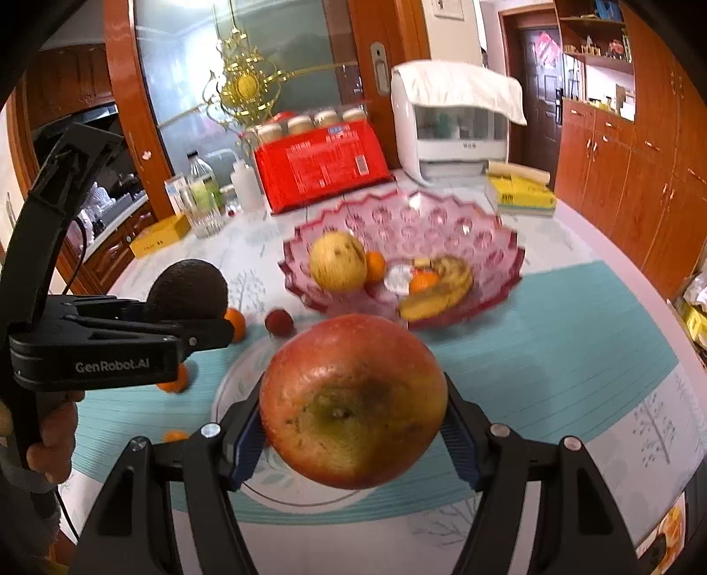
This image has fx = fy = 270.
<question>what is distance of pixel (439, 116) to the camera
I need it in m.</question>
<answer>approximately 0.439 m</answer>
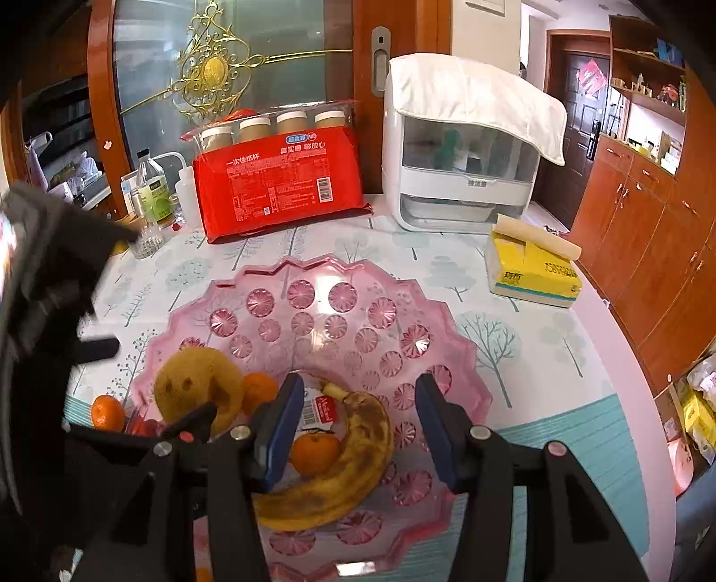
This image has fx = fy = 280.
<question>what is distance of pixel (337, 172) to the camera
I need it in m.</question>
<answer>approximately 0.416 m</answer>
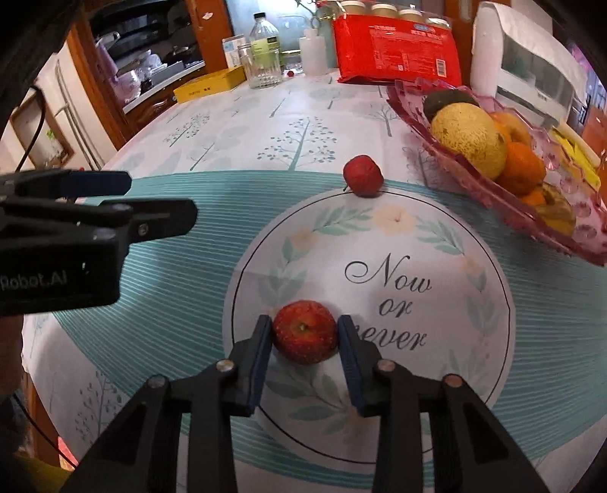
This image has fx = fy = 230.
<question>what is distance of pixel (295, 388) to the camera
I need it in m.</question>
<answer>approximately 0.113 m</answer>
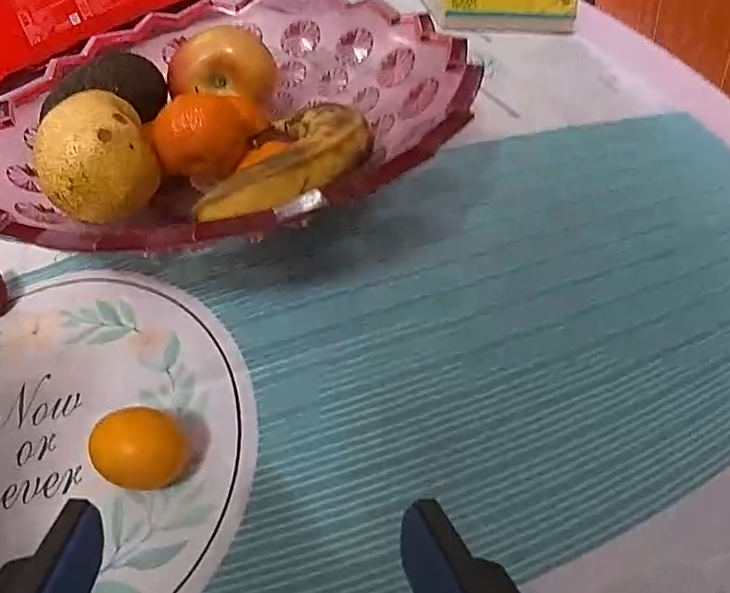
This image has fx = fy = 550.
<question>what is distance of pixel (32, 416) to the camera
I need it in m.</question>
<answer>approximately 0.202 m</answer>
